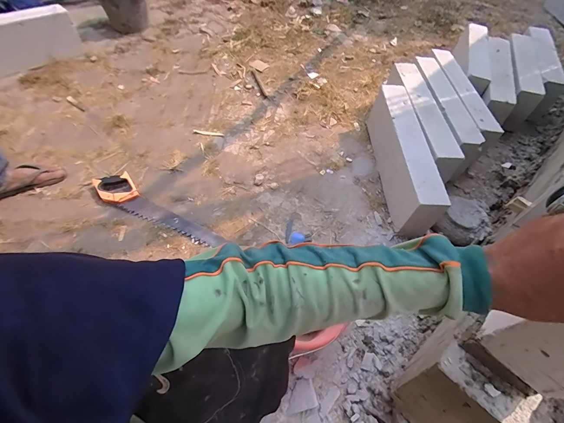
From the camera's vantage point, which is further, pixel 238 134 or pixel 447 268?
pixel 238 134

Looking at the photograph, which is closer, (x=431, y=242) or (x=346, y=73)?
(x=431, y=242)

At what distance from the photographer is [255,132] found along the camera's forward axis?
4.170 ft

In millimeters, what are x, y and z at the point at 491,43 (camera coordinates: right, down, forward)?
(1040, -833, 1458)

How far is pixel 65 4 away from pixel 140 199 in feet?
3.937

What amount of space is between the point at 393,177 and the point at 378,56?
106.9 centimetres

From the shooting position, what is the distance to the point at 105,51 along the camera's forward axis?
1373 millimetres

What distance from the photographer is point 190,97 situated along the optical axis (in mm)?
1344

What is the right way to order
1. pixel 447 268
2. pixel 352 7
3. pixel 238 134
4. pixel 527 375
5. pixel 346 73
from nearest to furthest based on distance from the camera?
pixel 447 268, pixel 527 375, pixel 238 134, pixel 346 73, pixel 352 7

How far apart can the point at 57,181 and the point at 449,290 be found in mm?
1130

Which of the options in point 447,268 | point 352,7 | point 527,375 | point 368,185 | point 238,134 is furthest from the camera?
point 352,7

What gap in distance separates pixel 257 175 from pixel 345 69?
0.948 meters

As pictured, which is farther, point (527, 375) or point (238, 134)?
point (238, 134)

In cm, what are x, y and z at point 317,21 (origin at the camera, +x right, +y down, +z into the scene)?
(24.9, -132.3, 204.5)

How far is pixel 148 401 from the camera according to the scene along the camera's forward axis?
37.3cm

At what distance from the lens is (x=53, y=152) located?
1.017m

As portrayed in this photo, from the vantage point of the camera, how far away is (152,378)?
1.267 ft

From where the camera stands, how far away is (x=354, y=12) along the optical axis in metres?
2.139

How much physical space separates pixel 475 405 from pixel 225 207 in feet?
2.656

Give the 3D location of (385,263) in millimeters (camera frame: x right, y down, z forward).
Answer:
(105, 53, 299)

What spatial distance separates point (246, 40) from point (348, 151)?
1.070 metres

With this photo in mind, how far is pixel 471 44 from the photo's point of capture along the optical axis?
4.770 feet

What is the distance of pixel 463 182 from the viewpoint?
117.5 cm
